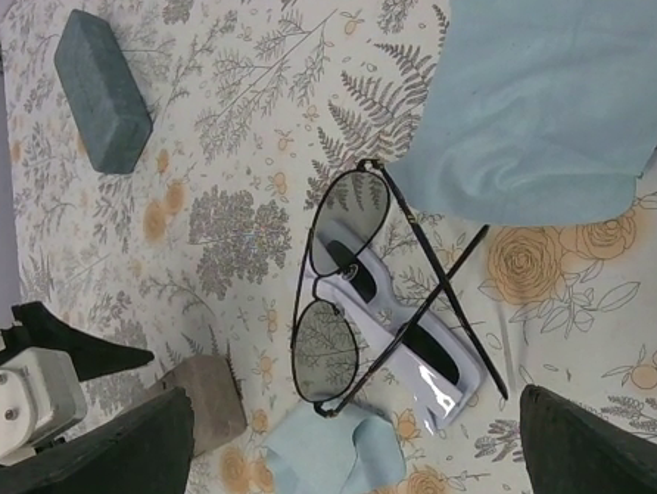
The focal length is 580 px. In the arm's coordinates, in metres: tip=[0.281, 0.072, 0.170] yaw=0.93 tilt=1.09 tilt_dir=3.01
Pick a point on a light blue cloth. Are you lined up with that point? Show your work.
Light blue cloth: at (569, 68)
Where the gripper would land if lowered straight down: (592, 371)
Error right in the image ≈ -0.005 m
Error up in the image ≈ 0.139 m
Image right, in the arm's axes = (cos(yaw), sin(yaw)) = (cos(0.93), sin(0.93)) = (0.598, 0.802)
Image up, in the arm's axes = (-sin(yaw), cos(yaw)) = (-0.802, 0.598)
Move = error right × image right + error up × image up = -0.005 × (0.598, 0.802) + 0.139 × (-0.802, 0.598) = (-0.114, 0.079) m
Target = tip + move = (0.281, 0.072) + (-0.114, 0.079) = (0.167, 0.151) m
Distance to move = √((-0.114)² + 0.079²) = 0.139 m
Lined up (within 0.02 m)? 0.139 ≥ 0.02, so no
